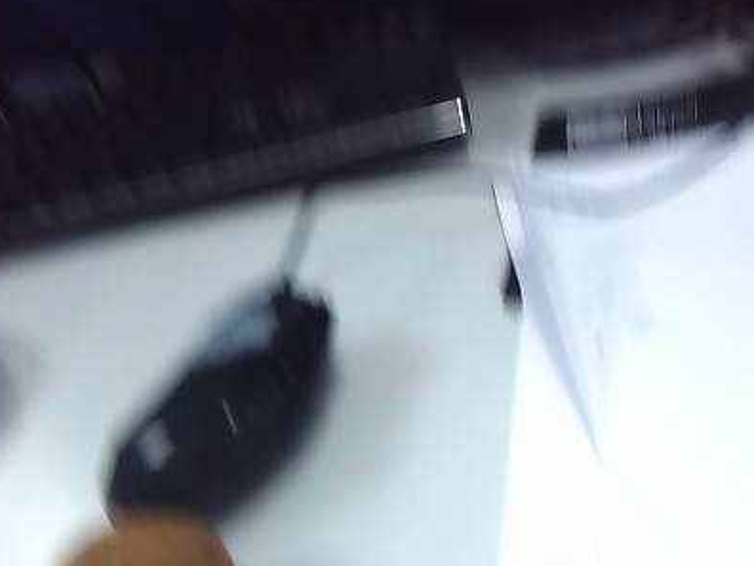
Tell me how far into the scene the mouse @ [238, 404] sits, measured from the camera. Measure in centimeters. Estimated at 28.9 centimeters.
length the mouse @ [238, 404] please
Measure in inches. 4.0 inches end to end.
